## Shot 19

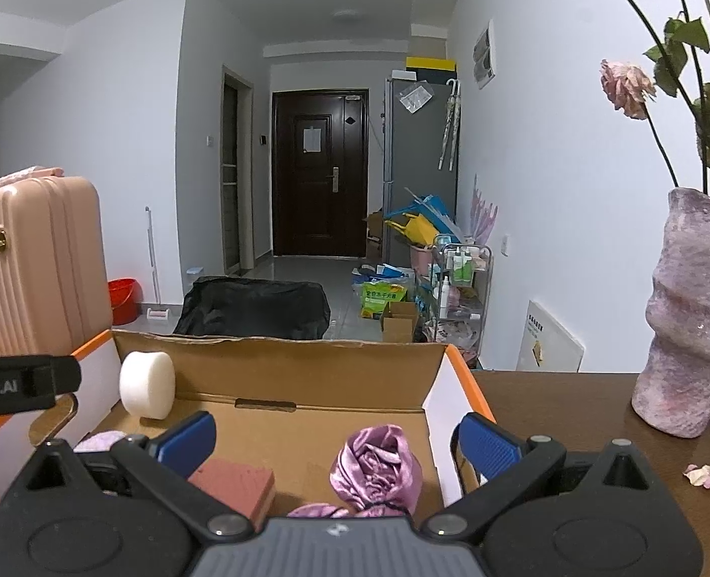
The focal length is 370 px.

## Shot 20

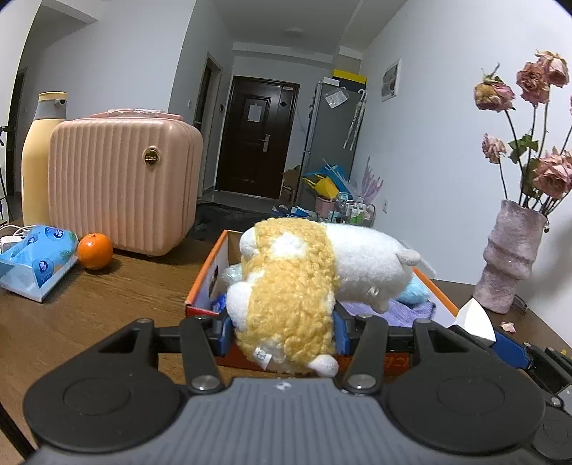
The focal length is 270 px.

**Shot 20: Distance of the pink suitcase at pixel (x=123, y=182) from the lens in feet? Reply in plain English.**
The camera depth at the pink suitcase at pixel (x=123, y=182) is 1.2 ft.

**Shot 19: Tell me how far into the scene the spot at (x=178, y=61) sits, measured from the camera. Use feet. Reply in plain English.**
From the lens, the spot at (x=178, y=61) is about 7.0 ft away.

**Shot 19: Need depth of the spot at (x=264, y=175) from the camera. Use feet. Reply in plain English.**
The spot at (x=264, y=175) appears at a camera distance of 14.3 ft.

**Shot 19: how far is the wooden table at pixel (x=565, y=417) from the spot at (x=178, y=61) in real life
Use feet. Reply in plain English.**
A string stretched from the spot at (x=178, y=61) to the wooden table at pixel (x=565, y=417) would measure 9.7 ft.

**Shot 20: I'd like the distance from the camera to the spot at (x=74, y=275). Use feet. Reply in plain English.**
The picture puts the spot at (x=74, y=275) at a depth of 1.1 ft.

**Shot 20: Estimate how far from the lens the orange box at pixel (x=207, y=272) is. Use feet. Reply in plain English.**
The orange box at pixel (x=207, y=272) is at a depth of 1.0 ft.

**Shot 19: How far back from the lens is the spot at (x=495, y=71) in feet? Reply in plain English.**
Looking through the camera, the spot at (x=495, y=71) is about 5.2 ft away.

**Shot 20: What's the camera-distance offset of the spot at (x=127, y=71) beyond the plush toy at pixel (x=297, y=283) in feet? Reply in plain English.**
Depth-wise, the spot at (x=127, y=71) exceeds the plush toy at pixel (x=297, y=283) by 6.4 ft.

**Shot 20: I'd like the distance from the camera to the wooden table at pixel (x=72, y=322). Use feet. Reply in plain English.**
The z-distance from the camera to the wooden table at pixel (x=72, y=322) is 0.8 ft.

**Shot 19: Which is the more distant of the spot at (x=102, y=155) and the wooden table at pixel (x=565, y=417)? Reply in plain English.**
From the camera's viewpoint, the farther of the spot at (x=102, y=155) and the wooden table at pixel (x=565, y=417) is the spot at (x=102, y=155).

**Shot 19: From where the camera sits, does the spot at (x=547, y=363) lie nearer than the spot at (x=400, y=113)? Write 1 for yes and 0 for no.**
1

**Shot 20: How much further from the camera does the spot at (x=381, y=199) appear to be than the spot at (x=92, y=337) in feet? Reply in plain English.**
The depth gap between the spot at (x=92, y=337) and the farther spot at (x=381, y=199) is 5.5 ft.

